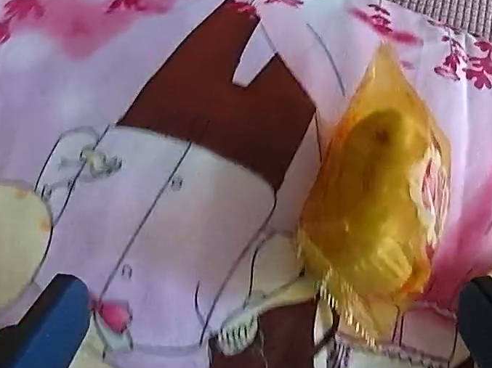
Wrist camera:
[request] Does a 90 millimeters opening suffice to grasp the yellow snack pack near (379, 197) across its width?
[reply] Yep.
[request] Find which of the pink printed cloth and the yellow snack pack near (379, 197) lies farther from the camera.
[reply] The pink printed cloth.
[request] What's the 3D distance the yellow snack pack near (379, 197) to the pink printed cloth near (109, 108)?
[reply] Around 131 millimeters.
